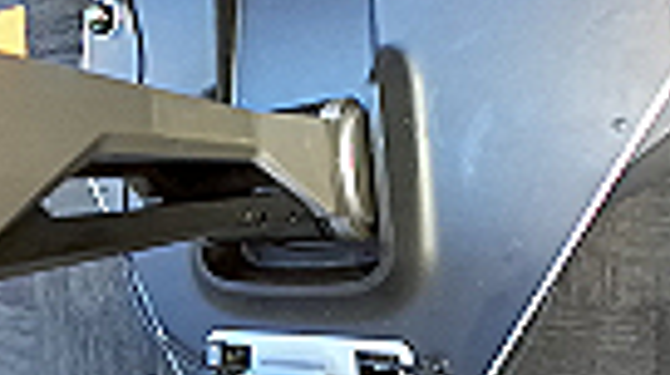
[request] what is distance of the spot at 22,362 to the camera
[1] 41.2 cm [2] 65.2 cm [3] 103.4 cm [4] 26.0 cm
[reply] 3
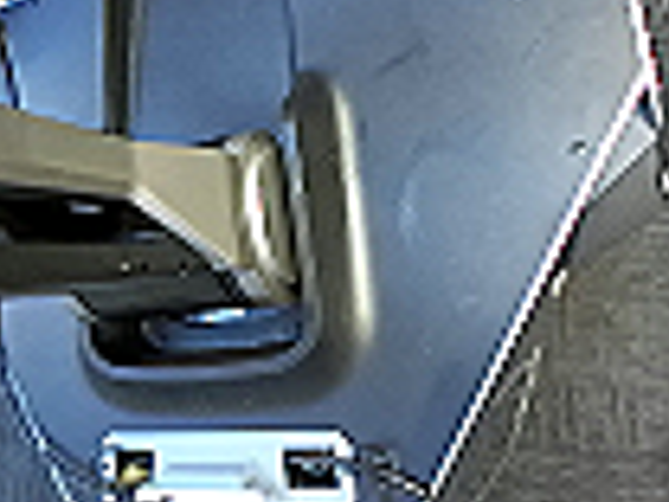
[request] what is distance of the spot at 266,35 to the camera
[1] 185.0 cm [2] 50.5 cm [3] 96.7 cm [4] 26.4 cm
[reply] 2
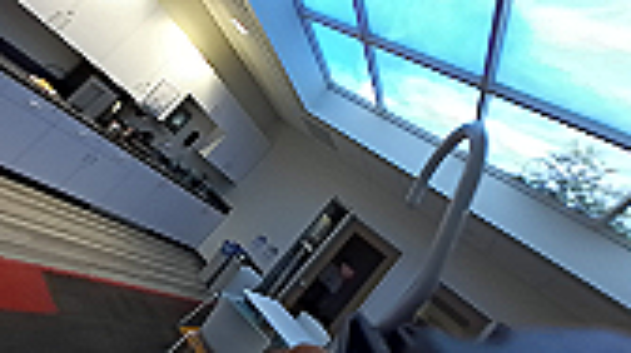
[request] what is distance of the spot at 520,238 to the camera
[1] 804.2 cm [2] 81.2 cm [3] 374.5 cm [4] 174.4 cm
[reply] 3
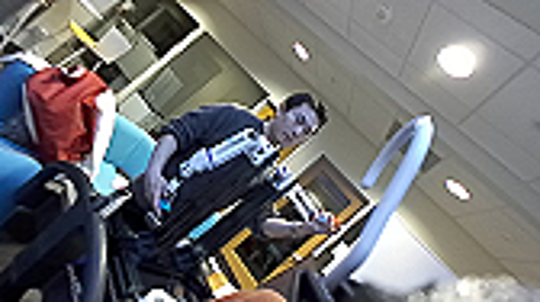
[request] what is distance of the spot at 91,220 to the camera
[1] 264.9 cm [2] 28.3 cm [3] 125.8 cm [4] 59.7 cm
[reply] 4
